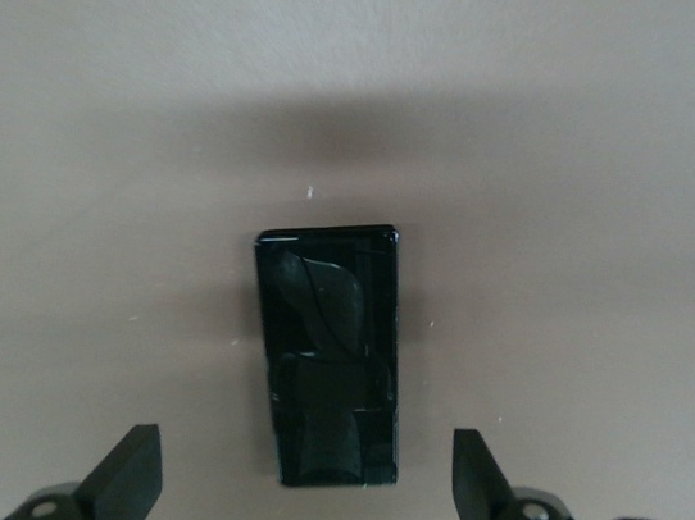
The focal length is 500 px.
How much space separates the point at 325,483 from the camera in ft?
0.967

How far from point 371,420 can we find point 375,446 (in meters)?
0.018

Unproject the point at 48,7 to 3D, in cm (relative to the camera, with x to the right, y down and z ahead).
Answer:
(-13.2, -11.2, 21.6)

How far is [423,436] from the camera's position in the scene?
0.304 metres

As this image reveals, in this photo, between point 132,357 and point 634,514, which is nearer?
point 132,357

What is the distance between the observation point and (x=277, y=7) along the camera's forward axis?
0.723ft

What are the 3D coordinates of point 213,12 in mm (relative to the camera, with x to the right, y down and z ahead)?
(-60, -111, 220)

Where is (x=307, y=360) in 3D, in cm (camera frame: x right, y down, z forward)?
(-2.2, 5.4, 26.8)

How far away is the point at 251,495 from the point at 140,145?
22.2 centimetres

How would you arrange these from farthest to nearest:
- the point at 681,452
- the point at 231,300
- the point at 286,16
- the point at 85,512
the point at 681,452 > the point at 231,300 > the point at 286,16 > the point at 85,512

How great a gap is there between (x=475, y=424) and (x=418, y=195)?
14.8 cm

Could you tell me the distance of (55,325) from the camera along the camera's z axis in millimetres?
267

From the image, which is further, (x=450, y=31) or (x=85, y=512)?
(x=450, y=31)

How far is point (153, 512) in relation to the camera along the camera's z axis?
31.4cm

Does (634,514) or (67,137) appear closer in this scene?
(67,137)

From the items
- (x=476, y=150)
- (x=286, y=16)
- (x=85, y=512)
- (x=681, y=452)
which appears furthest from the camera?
(x=681, y=452)

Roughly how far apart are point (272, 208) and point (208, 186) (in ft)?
0.109

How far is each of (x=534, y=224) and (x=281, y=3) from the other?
16.5cm

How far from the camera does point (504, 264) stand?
267mm

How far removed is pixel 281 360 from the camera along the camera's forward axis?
268 mm

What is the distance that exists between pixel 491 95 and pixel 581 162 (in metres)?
0.059

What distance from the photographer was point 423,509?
32.3 cm

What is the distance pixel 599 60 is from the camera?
23.4cm
